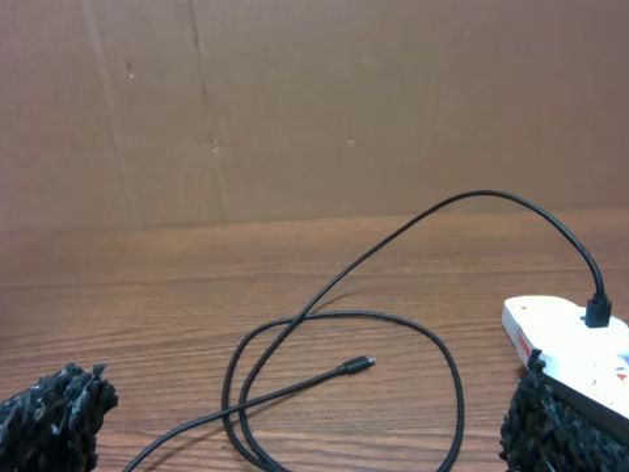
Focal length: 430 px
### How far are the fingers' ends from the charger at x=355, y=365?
269 mm.

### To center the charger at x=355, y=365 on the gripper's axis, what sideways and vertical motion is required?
37 mm right; 173 mm down.

